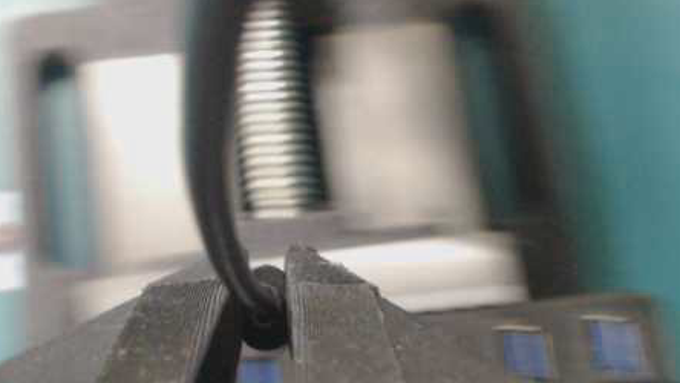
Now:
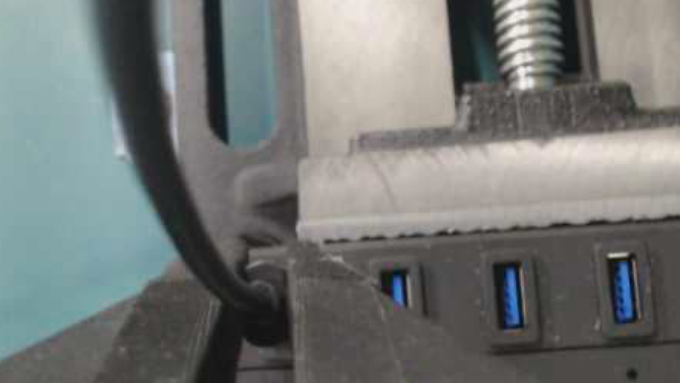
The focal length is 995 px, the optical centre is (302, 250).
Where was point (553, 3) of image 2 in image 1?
[306, 145]
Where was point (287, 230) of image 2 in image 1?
hidden
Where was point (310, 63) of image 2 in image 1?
[110, 204]
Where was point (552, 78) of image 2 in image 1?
[305, 209]
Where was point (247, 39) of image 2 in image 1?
[67, 185]
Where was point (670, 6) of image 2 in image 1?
[410, 142]
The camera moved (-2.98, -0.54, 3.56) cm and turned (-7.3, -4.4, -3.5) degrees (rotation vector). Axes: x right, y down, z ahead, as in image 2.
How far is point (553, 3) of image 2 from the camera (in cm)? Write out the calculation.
In image 1: (306, 145)
Lens distortion: small
Without the rotation = (306, 145) rotated by (7.3, 4.4, 3.5) degrees = (394, 17)
Shift in x = 394 - 553 = -159 px
Pixels from centre = 394 - 302 = 92 px
Depth = (focal length * move right - pixels from centre * move ahead) / shift = (995 * (-2.98) - 92 * 3.56) / (-159) = (-2965.1 - 327.52) / (-159) = -3292.62 / (-159) = 20.7 cm
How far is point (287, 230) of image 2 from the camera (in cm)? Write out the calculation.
In image 1: hidden, so can't triangulate
Depth ~ 22.9 cm
